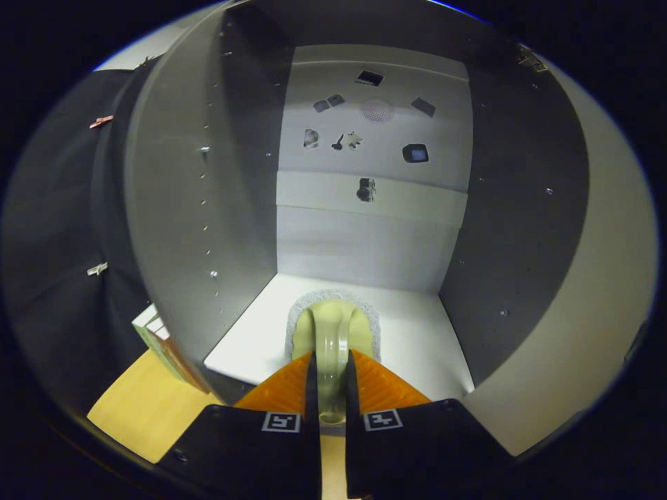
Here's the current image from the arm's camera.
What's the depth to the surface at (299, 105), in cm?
33.4 cm

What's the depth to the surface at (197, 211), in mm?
211 mm

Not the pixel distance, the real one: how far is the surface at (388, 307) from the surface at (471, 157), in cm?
35.6 cm

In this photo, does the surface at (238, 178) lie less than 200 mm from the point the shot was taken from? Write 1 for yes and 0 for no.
0

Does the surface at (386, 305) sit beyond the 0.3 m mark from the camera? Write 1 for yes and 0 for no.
1

